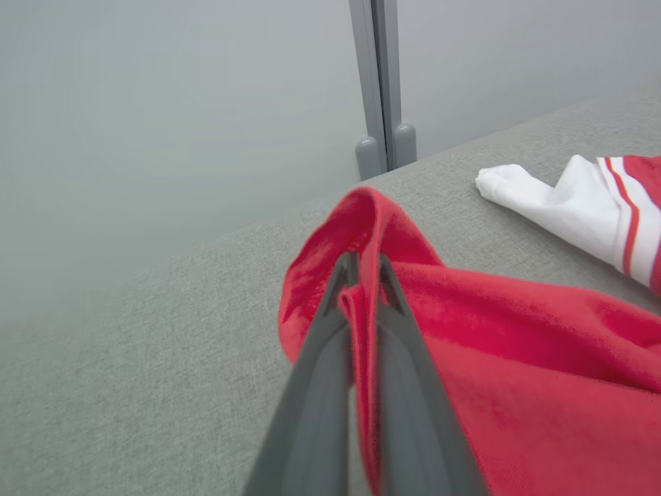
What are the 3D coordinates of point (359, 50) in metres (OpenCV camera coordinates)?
(0.039, -0.269, 0.461)

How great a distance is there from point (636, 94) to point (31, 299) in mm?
840

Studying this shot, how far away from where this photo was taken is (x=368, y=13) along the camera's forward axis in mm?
436

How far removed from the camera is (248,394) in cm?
17.9

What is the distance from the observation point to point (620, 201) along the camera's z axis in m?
0.17

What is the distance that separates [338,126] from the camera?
523 mm

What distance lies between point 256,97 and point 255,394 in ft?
1.30

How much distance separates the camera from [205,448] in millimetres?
167

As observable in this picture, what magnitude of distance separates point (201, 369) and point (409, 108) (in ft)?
1.61

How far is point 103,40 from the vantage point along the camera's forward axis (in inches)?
15.10

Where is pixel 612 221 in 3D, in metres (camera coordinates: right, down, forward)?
(0.147, -0.014, 0.164)

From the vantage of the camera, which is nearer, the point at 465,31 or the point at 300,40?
the point at 300,40

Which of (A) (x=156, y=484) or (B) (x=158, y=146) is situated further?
(B) (x=158, y=146)

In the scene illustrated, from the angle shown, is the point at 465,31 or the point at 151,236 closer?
the point at 465,31

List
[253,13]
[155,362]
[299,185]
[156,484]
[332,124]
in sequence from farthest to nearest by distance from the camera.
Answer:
[299,185]
[332,124]
[253,13]
[155,362]
[156,484]

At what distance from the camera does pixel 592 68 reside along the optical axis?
58.0 centimetres

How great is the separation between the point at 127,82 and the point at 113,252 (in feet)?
0.85

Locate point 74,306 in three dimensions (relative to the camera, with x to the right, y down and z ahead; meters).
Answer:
(-0.187, 0.043, 0.274)

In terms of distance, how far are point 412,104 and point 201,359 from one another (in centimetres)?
48.8

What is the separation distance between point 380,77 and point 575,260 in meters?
0.42

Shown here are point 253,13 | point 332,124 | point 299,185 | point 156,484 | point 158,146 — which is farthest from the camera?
point 299,185

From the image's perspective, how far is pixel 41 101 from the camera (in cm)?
40.7

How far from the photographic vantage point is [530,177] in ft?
0.72
